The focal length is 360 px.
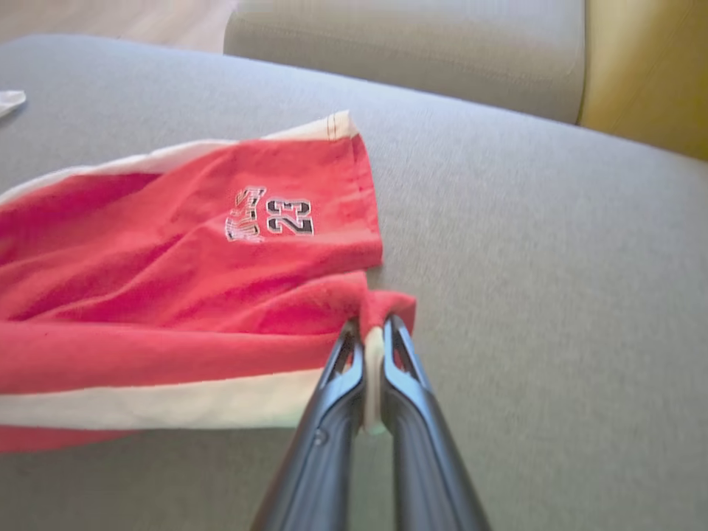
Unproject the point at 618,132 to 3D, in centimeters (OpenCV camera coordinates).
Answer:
(35.6, -18.0, 48.4)

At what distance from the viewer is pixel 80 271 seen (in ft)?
0.77

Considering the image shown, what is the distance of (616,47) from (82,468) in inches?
29.12

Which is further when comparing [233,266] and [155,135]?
[155,135]

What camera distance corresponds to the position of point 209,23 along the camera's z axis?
62.37 inches

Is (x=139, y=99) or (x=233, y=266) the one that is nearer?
(x=233, y=266)

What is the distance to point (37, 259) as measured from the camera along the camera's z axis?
0.793 feet

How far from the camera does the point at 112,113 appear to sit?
1.260 ft

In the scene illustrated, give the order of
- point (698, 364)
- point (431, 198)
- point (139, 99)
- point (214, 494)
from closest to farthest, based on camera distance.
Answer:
point (214, 494) → point (698, 364) → point (431, 198) → point (139, 99)

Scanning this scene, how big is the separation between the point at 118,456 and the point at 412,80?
0.56 meters

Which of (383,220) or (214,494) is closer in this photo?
(214,494)

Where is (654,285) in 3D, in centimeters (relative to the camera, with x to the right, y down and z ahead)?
(23.3, 1.5, 26.8)

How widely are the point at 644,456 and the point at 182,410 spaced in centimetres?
25.7

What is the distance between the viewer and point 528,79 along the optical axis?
1.728 ft

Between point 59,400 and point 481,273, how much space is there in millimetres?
268

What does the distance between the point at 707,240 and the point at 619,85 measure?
29.4 cm

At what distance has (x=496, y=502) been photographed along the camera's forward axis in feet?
0.63

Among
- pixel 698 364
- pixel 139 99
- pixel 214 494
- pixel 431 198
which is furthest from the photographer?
pixel 139 99

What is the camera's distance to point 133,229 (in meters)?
0.27

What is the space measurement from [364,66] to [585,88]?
0.34 metres

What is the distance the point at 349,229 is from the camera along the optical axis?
0.902ft

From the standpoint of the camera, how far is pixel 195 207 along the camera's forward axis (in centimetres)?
27.1

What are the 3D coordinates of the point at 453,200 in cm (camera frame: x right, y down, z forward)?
(9.0, -5.8, 32.9)
